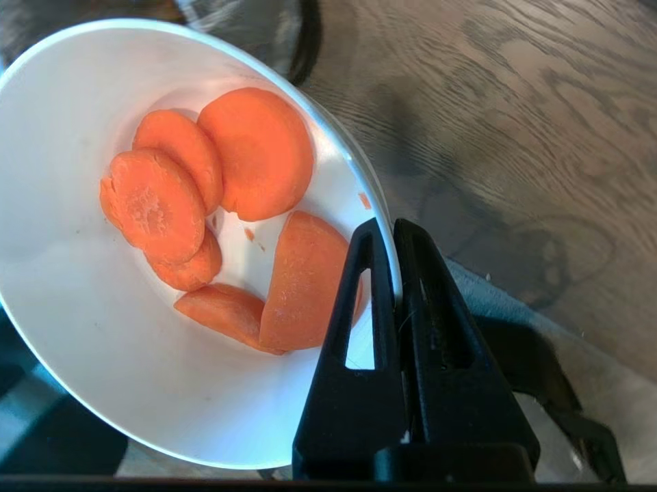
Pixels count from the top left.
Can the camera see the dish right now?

Yes.

